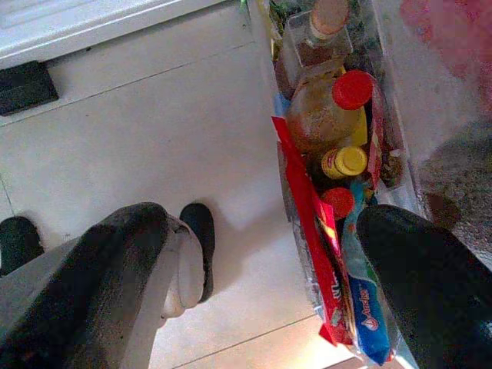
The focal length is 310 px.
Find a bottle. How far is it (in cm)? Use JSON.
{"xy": [317, 45], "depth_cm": 31.8}
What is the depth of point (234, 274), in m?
0.64
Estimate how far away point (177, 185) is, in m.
0.64
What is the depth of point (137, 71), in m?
0.64
